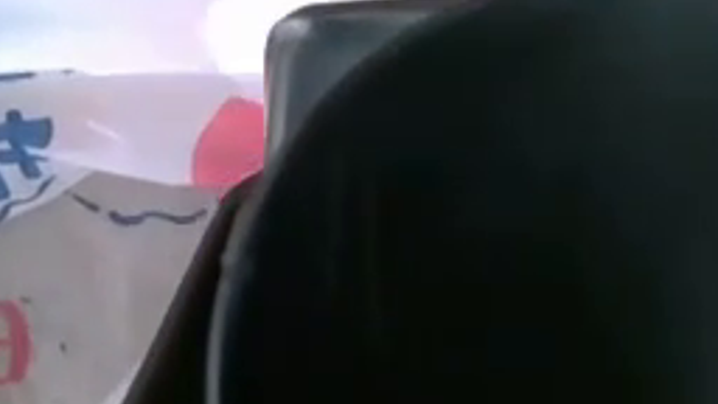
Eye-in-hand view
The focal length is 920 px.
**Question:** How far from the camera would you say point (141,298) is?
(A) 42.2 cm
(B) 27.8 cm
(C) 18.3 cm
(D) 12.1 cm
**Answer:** (C)

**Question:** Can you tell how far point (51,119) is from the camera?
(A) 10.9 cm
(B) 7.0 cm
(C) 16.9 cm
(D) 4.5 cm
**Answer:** (C)

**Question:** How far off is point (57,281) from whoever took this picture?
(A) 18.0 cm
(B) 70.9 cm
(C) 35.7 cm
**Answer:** (A)

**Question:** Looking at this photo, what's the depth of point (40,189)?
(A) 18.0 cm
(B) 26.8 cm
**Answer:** (A)

